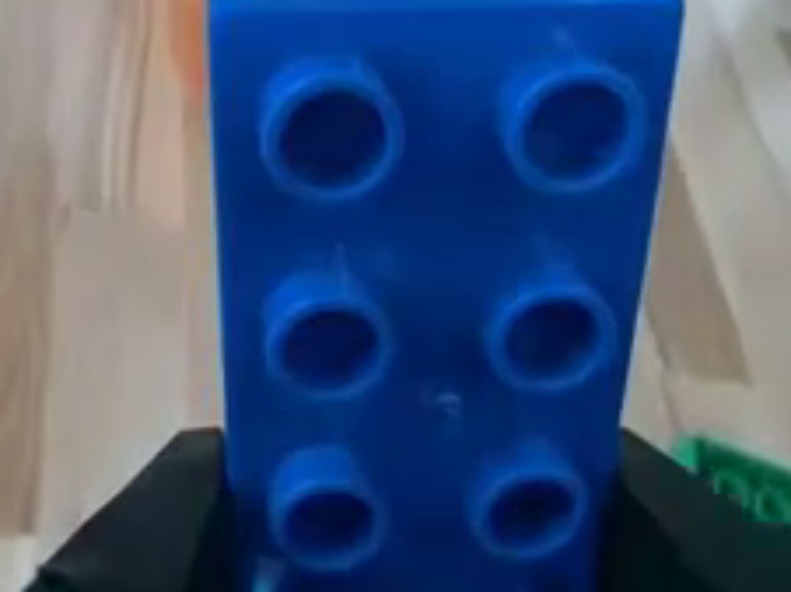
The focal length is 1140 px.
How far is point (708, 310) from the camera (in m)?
0.451
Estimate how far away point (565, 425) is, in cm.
9.1
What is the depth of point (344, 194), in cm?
7.9
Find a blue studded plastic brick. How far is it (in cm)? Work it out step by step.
Pixel: (435, 320)
Opposite edges: (222, 322), (635, 322)
Size in pixels = 635 - 222 = 413 px
Actual size ≈ 3.2 cm
Depth = focal length · actual size / size in pixels = 1140 · 3.2 / 413 = 8.8 cm
